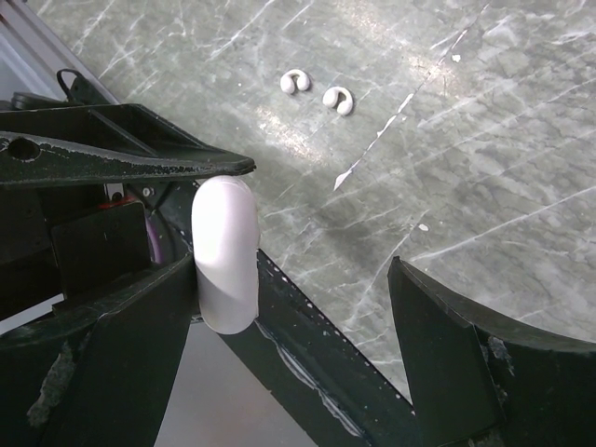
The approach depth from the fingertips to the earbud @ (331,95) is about 218 mm.
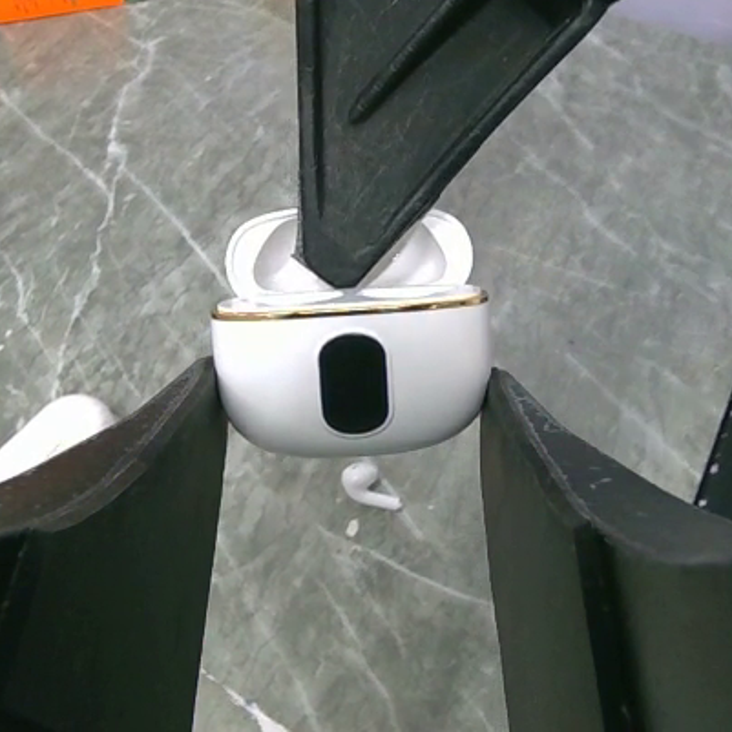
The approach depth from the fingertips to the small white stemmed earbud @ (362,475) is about 71 mm.
